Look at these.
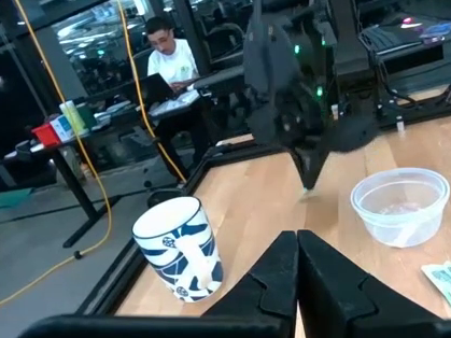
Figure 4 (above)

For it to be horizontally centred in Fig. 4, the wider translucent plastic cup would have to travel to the left.
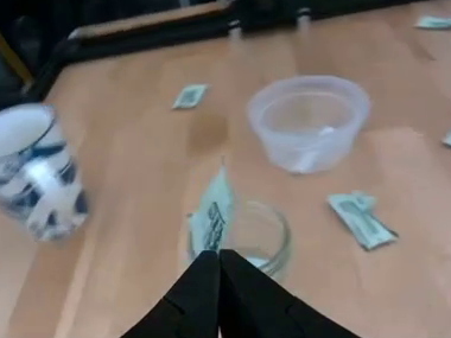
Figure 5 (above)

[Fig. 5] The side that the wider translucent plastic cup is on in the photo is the right.
